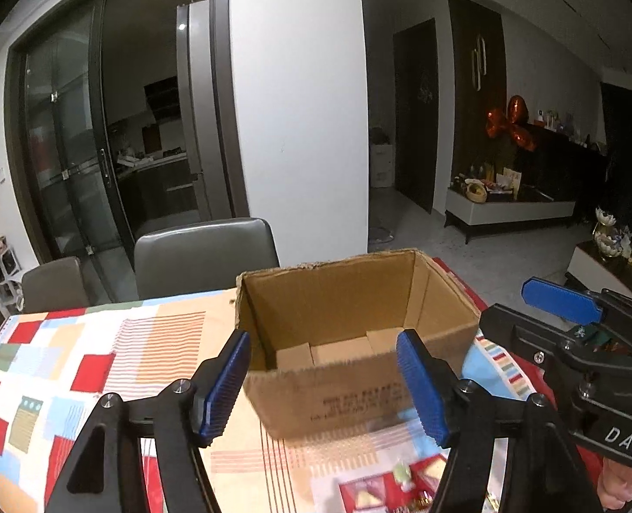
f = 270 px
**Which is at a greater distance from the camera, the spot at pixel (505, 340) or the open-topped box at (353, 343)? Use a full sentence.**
Given the spot at pixel (505, 340) and the open-topped box at (353, 343), the farther one from the lens is the open-topped box at (353, 343).

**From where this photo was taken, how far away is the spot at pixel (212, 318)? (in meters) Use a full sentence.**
The spot at pixel (212, 318) has a depth from the camera of 0.463 m.

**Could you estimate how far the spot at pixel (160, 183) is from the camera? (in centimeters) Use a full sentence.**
The depth of the spot at pixel (160, 183) is 280.1 cm.

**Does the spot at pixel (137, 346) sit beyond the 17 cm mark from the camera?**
yes

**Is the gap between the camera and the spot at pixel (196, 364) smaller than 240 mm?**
no

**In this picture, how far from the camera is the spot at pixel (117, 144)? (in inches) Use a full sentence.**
In this image, the depth of the spot at pixel (117, 144) is roughly 105.7 in.

